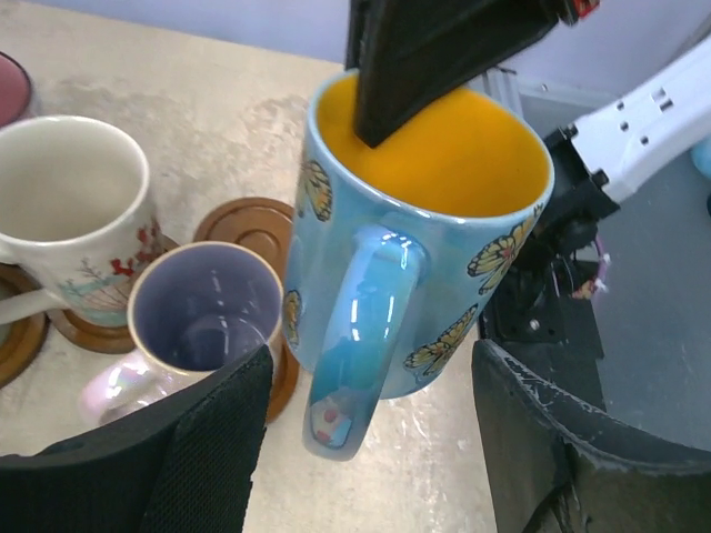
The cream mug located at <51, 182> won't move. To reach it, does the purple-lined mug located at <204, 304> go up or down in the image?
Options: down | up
up
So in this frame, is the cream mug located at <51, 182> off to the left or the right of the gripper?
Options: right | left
left
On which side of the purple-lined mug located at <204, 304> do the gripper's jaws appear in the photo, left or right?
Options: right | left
right
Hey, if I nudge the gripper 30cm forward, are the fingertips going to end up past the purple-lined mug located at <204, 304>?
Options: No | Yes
Yes
